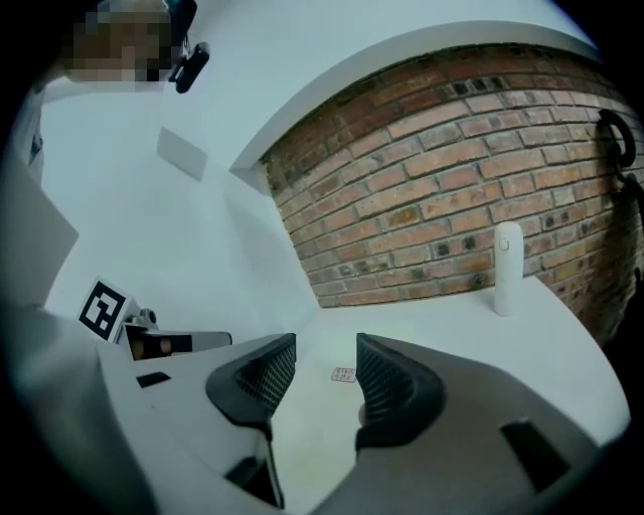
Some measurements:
Along the viewing direction, how far away is the label at [344, 375]? Reply in plain English. -> 322 millimetres, roughly.
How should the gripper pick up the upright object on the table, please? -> Grip its sides gently, keeping it upright
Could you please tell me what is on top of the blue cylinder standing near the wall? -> The cylinder standing near the wall is white, not blue, and nothing is resting on top of it.
What's the camera's distance to point [273, 246]? Reply in plain English. -> Depth: 597 millimetres.
Estimate the camera's range to point [307, 378]. Reply in plain English. -> Looks like 346 millimetres.
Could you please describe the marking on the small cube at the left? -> A black-and-white square marker pattern
